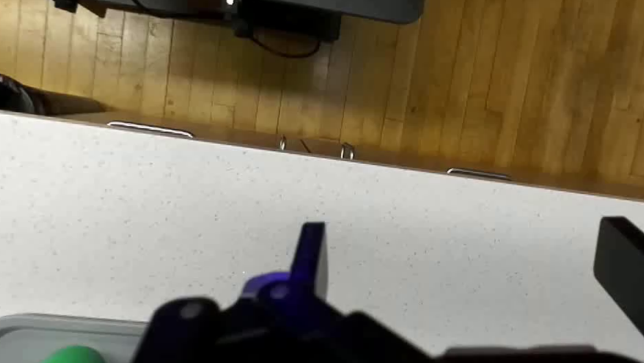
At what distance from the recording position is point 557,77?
144.2 centimetres

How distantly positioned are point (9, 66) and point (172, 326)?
1490mm

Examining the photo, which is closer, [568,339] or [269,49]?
[568,339]

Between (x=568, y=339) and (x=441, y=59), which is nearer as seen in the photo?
(x=568, y=339)

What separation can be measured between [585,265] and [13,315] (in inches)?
24.55

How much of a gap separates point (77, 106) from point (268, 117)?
1.498 ft

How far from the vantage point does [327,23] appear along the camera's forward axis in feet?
4.159

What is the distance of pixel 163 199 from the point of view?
20.76 inches

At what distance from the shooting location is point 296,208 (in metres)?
0.542

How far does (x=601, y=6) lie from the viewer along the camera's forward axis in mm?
1422

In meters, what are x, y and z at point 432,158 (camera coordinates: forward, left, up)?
(1.449, -0.324, 0.068)

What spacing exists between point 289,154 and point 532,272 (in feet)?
1.052

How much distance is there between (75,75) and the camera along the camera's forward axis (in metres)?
1.361

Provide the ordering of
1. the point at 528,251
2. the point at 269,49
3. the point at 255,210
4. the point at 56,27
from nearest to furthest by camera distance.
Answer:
the point at 255,210 → the point at 528,251 → the point at 269,49 → the point at 56,27

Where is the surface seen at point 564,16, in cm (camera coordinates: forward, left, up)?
(141.6, -71.3, 48.6)

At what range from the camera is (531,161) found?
4.841 ft

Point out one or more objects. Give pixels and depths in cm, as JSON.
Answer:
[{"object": "light grey tray", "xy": [12, 346], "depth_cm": 53.2}]

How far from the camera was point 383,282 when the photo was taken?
564mm
